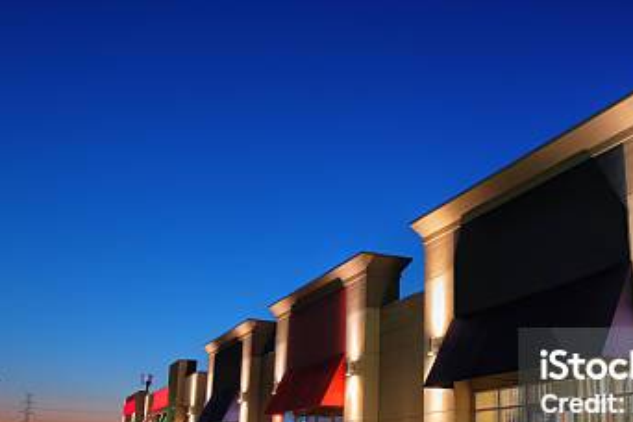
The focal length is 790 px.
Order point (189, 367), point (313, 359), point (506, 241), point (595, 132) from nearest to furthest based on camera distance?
point (595, 132)
point (506, 241)
point (313, 359)
point (189, 367)

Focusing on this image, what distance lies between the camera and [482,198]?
22289 mm

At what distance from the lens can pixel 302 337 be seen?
35.0 metres

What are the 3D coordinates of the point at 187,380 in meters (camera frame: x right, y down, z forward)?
(-9.20, 12.28, 57.91)

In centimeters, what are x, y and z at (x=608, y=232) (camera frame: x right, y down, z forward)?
(643, 46, 1679)

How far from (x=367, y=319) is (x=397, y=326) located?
5.55 feet

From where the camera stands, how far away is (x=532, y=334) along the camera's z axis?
18.2 meters

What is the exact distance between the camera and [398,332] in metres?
26.9

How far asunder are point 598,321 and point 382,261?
45.5ft

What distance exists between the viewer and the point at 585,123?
696 inches

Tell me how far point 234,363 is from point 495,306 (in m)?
29.2

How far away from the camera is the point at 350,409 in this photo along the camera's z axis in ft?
92.7

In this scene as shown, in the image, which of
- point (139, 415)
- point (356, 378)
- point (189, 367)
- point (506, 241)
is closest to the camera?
point (506, 241)

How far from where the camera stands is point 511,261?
20.3m

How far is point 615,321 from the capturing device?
50.4ft

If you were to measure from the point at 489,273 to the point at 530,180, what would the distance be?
2.81 m

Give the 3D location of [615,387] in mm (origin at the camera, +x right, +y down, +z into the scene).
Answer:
(6666, 3950, 16782)

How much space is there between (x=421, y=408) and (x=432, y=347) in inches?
101

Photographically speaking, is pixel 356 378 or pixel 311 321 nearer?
pixel 356 378

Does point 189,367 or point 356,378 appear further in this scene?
point 189,367

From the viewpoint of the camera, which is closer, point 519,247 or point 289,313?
point 519,247

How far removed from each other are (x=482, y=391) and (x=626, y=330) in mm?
7134

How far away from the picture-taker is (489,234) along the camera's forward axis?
21.8 meters
